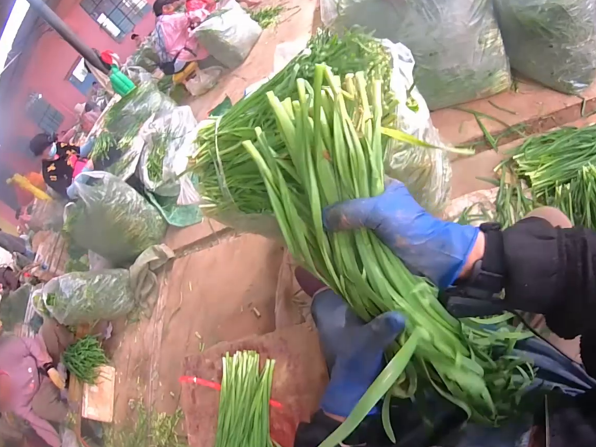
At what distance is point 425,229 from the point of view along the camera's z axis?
26.3 centimetres

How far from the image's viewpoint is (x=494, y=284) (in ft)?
0.792

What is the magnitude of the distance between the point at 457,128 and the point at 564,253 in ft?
3.157

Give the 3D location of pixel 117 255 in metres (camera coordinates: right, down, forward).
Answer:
(-0.989, 0.185, 1.539)

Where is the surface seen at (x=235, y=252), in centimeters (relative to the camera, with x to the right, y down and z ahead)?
(-27.6, 12.8, 139.5)

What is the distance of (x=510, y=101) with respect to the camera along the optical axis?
0.932 metres

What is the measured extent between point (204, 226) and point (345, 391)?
1408 millimetres

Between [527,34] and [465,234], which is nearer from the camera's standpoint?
[465,234]

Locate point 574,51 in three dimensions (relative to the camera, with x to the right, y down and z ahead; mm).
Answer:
(919, -584, 655)

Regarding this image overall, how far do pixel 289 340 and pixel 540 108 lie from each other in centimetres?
113.4

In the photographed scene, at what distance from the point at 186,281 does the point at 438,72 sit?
142.6cm

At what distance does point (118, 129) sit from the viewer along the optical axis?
2.336 meters

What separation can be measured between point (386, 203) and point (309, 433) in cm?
24.4

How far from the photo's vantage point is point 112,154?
225.9cm

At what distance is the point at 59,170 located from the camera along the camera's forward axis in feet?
6.414

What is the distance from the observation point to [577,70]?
705mm

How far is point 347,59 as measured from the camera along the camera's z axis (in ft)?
1.775

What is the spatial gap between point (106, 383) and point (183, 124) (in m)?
1.691

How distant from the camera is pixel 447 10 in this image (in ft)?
2.714
